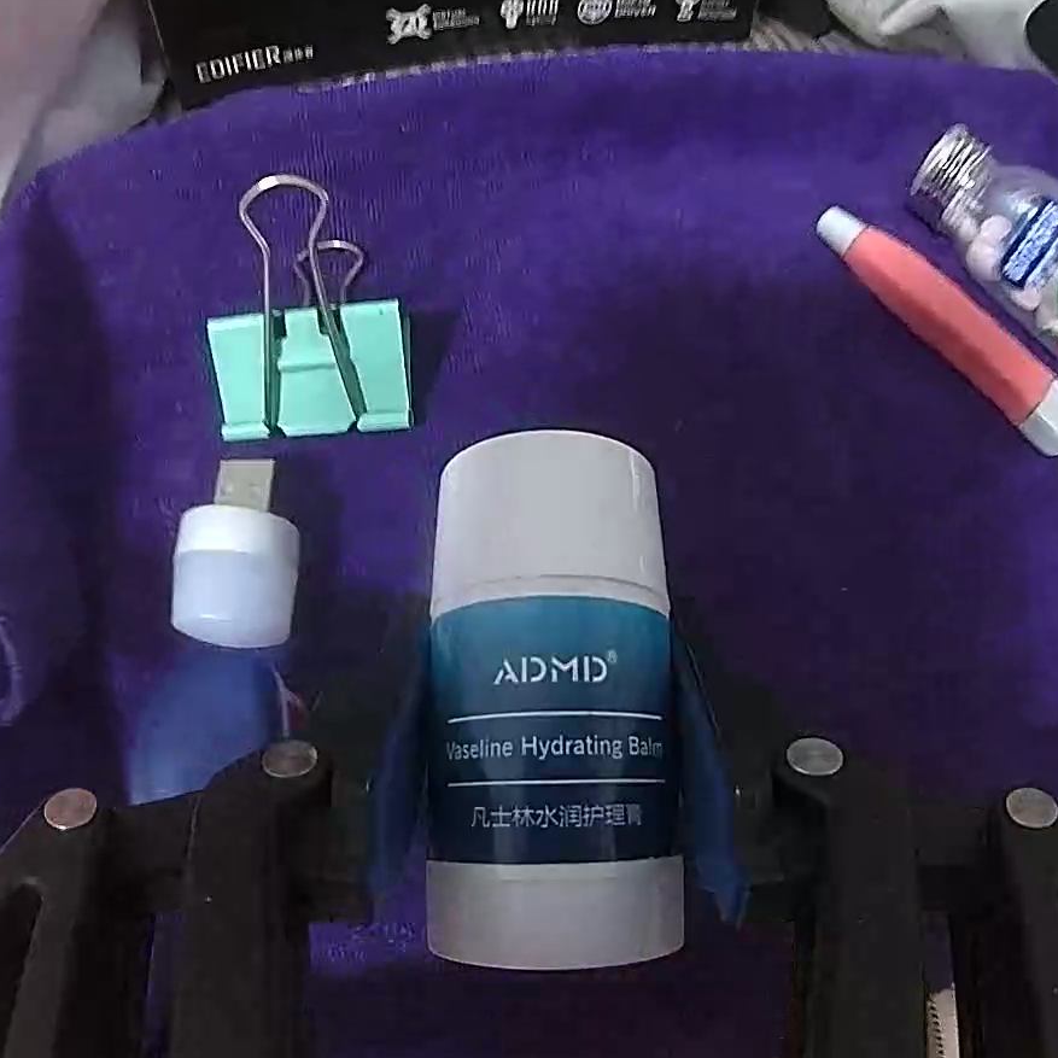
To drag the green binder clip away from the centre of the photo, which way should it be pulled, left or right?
left
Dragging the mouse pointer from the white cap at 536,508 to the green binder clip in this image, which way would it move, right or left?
left
